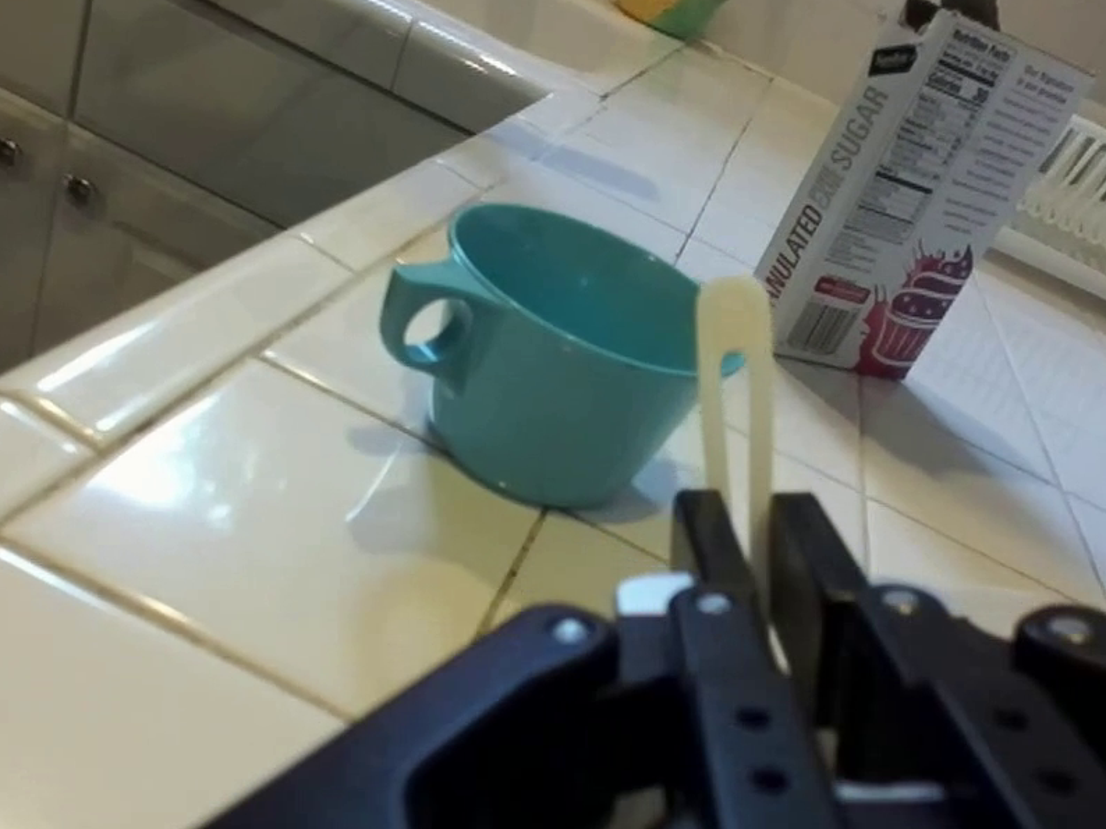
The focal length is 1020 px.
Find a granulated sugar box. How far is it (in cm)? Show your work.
Position in the image: (913, 194)
Edges: (818, 364), (1001, 34)
Size in pixels = sqrt((1001 - 818)**2 + (364 - 34)**2) = 377 px
Physical size ~ 16.4 cm
Distance = focal length * physical size / size in pixels = 1020 * 16.4 / 377 = 44.4 cm
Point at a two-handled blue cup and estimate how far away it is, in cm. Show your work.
Position in the image: (566, 388)
Edges: (389, 280), (678, 425)
Size in pixels = sqrt((678 - 389)**2 + (425 - 280)**2) = 323 px
Physical size ~ 9.2 cm
Distance = focal length * physical size / size in pixels = 1020 * 9.2 / 323 = 29.1 cm
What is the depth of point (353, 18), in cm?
77.6
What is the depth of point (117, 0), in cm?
81.4
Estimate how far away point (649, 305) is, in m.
0.347
